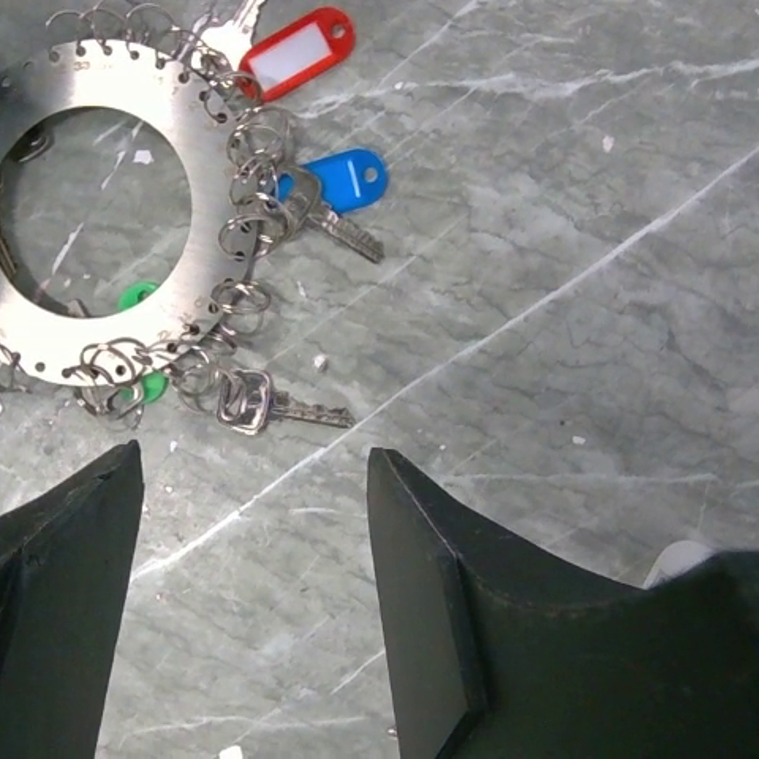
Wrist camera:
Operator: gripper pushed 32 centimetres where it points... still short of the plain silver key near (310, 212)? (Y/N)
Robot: N.
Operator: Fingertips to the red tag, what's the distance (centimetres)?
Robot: 18.8
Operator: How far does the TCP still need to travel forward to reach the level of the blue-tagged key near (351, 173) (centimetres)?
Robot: 14.7
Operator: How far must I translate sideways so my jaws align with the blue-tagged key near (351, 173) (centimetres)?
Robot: right by 3.2
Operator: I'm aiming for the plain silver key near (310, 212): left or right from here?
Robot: right
